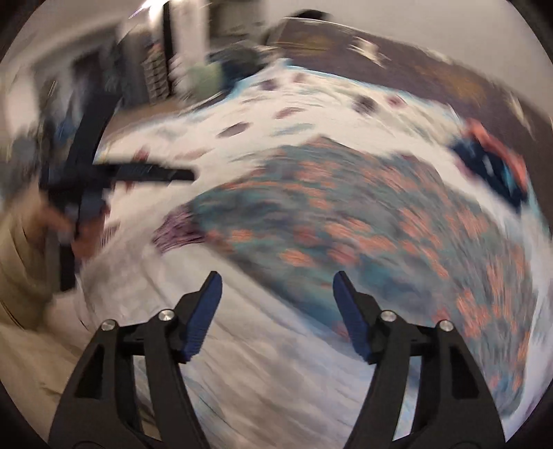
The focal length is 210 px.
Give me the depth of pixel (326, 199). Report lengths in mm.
about 227 mm

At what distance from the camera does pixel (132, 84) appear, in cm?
about 271.7 cm

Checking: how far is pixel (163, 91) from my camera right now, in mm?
about 3140 mm

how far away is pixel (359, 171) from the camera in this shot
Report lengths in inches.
about 11.2 in

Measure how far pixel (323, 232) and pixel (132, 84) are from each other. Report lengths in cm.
about 456.3 cm

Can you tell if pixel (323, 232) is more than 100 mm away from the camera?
yes

